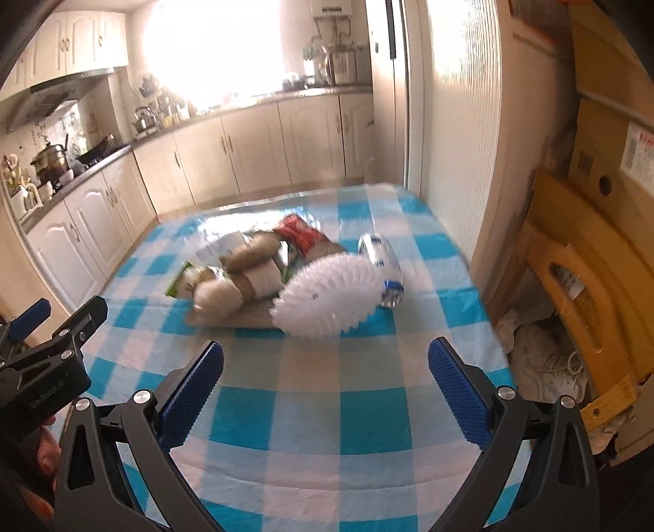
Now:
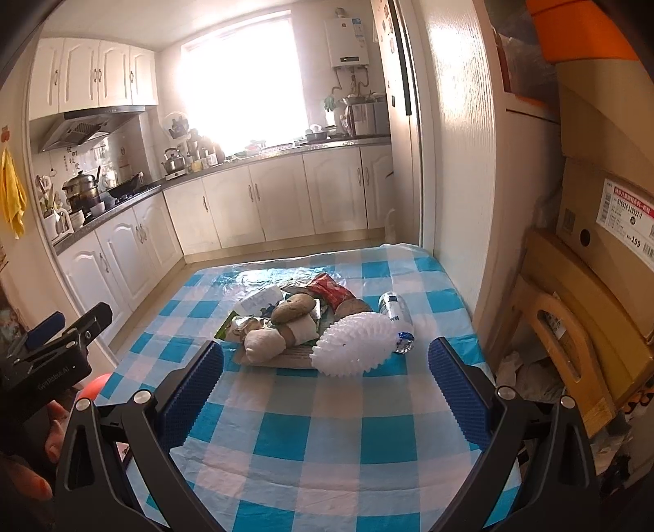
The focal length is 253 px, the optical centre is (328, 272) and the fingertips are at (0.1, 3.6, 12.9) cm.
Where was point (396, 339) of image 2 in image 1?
[381, 290]
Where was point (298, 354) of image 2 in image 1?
[259, 310]
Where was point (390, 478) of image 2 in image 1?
[379, 473]
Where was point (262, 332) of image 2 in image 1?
[213, 284]
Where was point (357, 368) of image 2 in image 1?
[332, 328]
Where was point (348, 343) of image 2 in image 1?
[320, 294]
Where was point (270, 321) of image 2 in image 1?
[225, 271]
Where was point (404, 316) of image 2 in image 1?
[390, 261]
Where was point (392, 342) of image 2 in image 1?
[376, 294]
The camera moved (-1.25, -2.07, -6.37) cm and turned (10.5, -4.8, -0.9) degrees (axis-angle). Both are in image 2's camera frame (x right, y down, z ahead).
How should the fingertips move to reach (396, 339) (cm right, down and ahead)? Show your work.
Same point in image 1: (381, 290)
Lens distortion: small
Corrected for the turn = (381, 290) rotated by (-10.5, 4.8, 0.9) degrees = (405, 340)
Disparity in x = 405 - 396 = 9 px, too small to triangulate
Estimated depth: about 27.7 cm
Right of the camera: about 7.8 cm
Down from the camera: about 7.8 cm
From the fingertips = (right, down, depth) - fingertips = (7.8, 7.8, 27.7) - (0.1, 3.6, 12.9) = (7.7, 4.2, 14.8) cm
Between the fingers? no
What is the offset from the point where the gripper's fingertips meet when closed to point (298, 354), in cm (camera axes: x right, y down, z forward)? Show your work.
Same point in image 1: (259, 310)
Lens distortion: small
Corrected for the turn = (259, 310) rotated by (-10.5, 4.8, 0.9) degrees = (278, 357)
Disparity in x = 278 - 298 = -20 px
Pixels from centre = 278 - 328 = -50 px
Depth = (focal length * move right - pixels from centre * move ahead) / disparity = (253 * (-1.25) - (-50) * (-6.37)) / (-20) = (-316.25 - 318.5) / (-20) = -634.75 / (-20) = 31.7 cm
Right of the camera: about -4.0 cm
Down from the camera: about 10.8 cm
From the fingertips = (right, down, depth) - fingertips = (-4.0, 10.8, 31.7) - (0.1, 3.6, 12.9) = (-4.1, 7.2, 18.8) cm
Between the fingers? no
